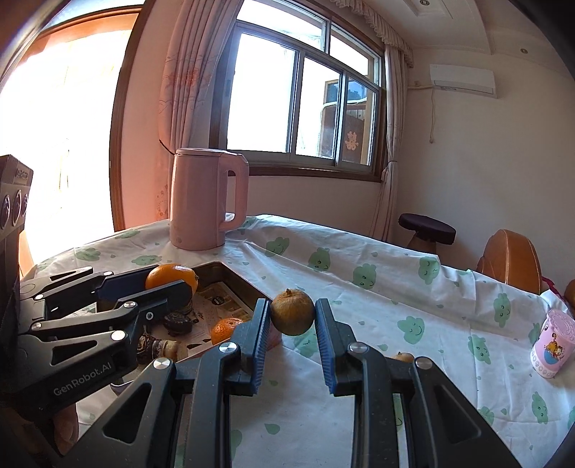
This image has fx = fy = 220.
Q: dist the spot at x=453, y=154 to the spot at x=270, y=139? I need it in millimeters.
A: 1900 millimeters
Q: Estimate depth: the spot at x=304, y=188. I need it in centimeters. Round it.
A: 157 centimeters
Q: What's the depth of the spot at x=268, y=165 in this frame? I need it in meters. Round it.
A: 1.34 meters
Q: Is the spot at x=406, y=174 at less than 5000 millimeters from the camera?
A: yes
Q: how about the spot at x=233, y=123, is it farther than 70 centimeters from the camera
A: yes
